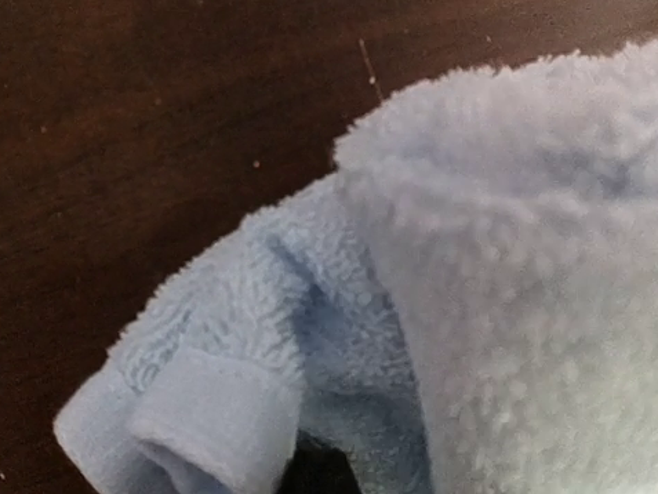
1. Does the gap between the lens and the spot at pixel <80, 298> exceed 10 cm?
No.
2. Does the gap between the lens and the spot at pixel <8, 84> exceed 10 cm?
No.
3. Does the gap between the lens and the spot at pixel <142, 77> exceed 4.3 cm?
Yes.
